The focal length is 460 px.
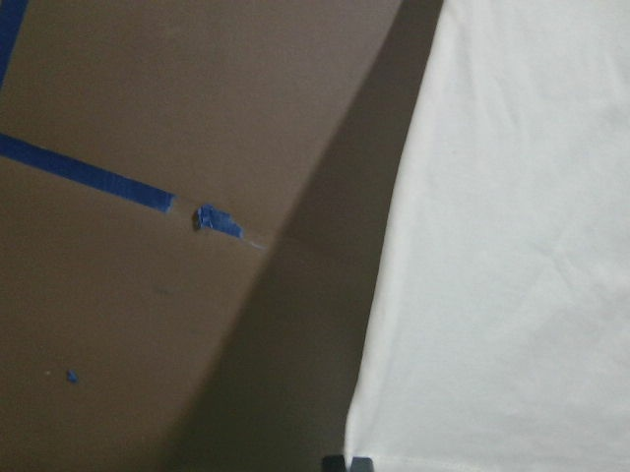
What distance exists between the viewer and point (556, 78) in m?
0.24

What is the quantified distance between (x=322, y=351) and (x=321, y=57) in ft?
0.50

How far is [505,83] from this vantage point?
0.768ft

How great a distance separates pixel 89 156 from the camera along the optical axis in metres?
0.22

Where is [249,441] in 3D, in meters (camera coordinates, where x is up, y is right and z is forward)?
(-0.110, -0.036, 0.248)

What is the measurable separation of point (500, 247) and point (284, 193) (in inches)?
4.67

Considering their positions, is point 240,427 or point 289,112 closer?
point 289,112

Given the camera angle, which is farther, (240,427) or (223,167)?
(240,427)

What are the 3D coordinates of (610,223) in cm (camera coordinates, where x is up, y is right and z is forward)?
(0.8, 16.1, 24.8)

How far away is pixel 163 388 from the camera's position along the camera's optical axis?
237 mm

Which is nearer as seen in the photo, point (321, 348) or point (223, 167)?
point (223, 167)

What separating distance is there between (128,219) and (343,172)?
10.8 cm

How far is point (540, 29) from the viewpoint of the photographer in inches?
9.18

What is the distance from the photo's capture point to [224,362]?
240 mm

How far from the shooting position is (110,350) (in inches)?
9.07

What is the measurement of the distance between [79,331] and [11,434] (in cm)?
6.4

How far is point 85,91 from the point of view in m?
0.21

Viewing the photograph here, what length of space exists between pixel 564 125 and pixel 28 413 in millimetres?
313

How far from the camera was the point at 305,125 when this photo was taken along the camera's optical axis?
228 mm

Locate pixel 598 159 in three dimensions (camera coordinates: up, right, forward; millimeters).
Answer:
(42, 151, 244)

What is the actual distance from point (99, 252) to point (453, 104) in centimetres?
19.1
